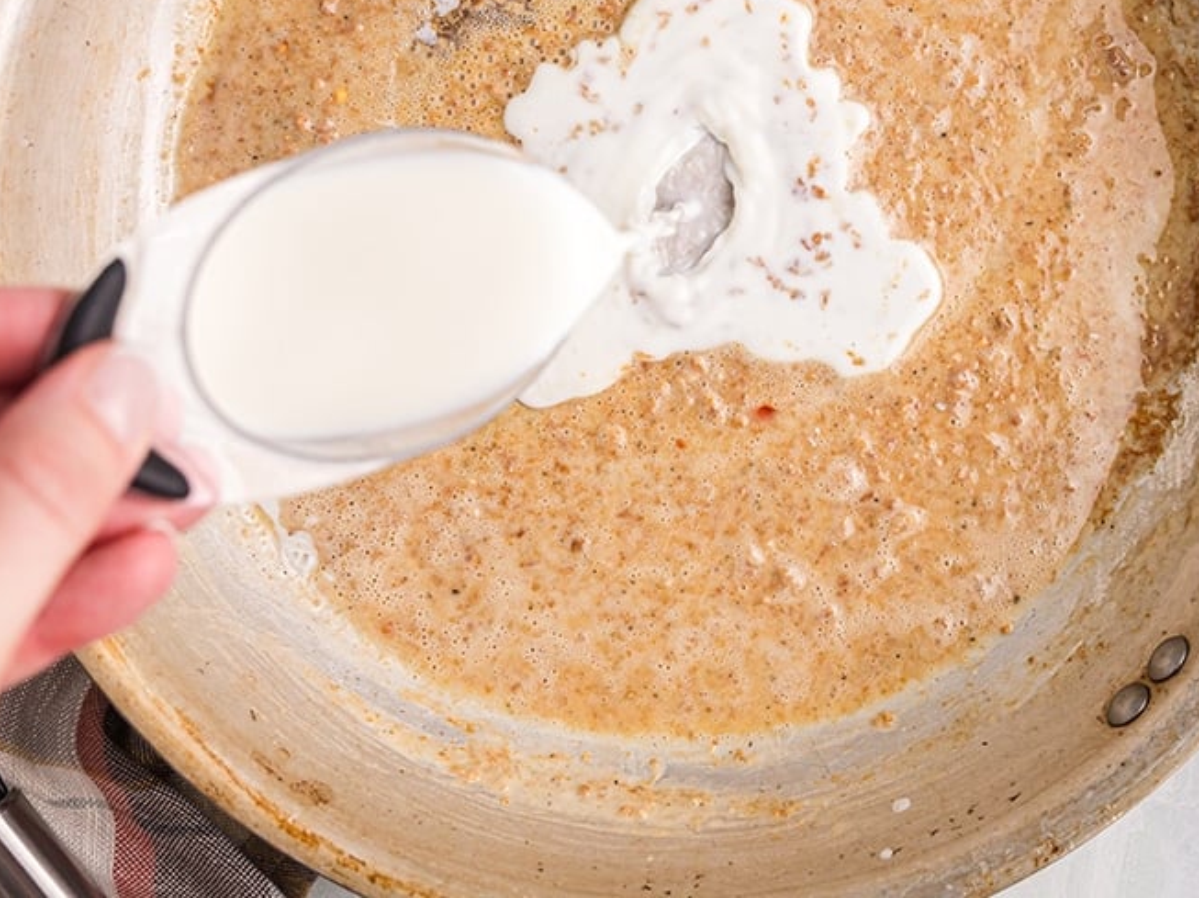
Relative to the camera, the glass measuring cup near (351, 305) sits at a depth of 36.5 centimetres.
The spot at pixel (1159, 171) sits 49.0 centimetres from the camera.
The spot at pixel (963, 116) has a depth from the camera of 48.6 centimetres.
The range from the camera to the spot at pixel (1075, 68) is 48.9 centimetres.
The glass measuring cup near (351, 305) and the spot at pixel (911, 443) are 16.4 centimetres apart.
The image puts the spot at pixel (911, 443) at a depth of 48.6 centimetres.
